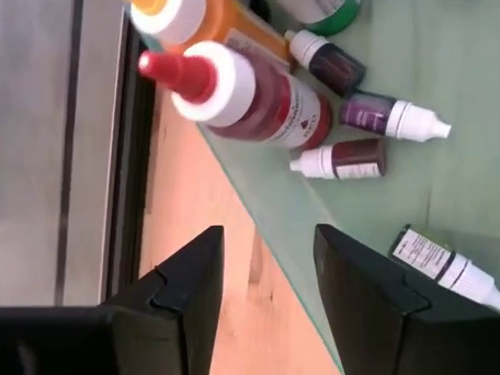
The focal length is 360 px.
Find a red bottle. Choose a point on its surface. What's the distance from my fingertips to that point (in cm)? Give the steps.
Where the fingertips would meet: pixel (272, 243), depth ≈ 11.0 cm
Red bottle: pixel (235, 94), depth ≈ 11.7 cm
Forward = object depth − fingertip depth = 11.7 − 11.0 = 0.7 cm
Right of the fingertips ≈ -1.1 cm
Down from the fingertips ≈ -4.7 cm
Total distance = √(forward² + right² + down²) = √(0.7² + (-1.1)² + (-4.7)²) = 4.9 cm
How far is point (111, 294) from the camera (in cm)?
26.3
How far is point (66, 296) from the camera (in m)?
1.681
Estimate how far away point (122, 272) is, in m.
0.260
